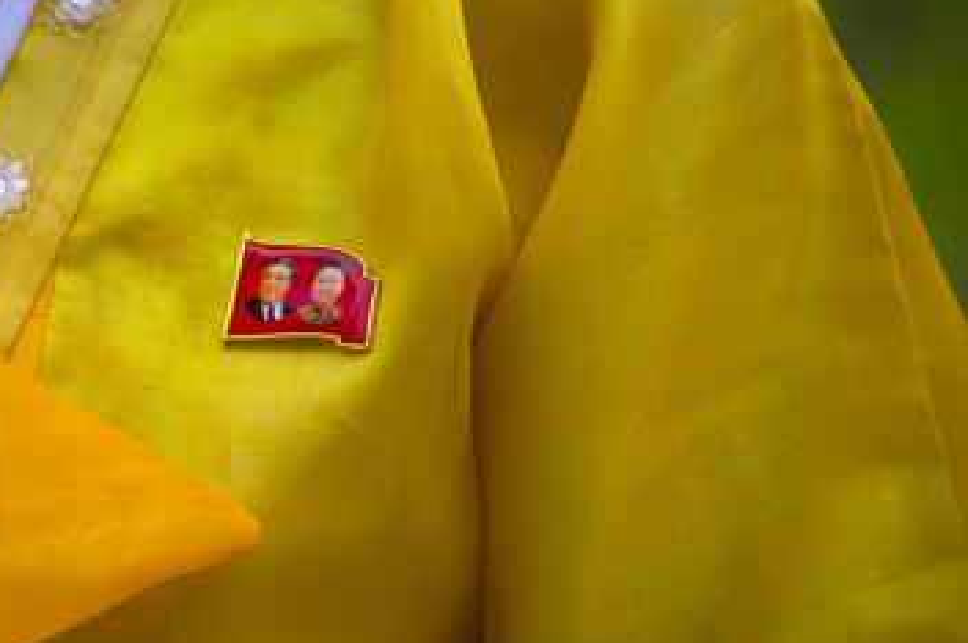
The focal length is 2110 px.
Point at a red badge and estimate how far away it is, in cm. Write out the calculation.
Position in the image: (301, 295)
Edges: (235, 289), (375, 303)
Span in pixels = sqrt((375 - 235)^2 + (303 - 289)^2) = 141 px
Real span ≈ 2.8 cm
Depth = focal length * real span / span in pixels = 2110 * 2.8 / 141 = 41.9 cm
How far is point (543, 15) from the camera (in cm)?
43.9
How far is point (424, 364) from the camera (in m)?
0.41
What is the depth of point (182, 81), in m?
0.44
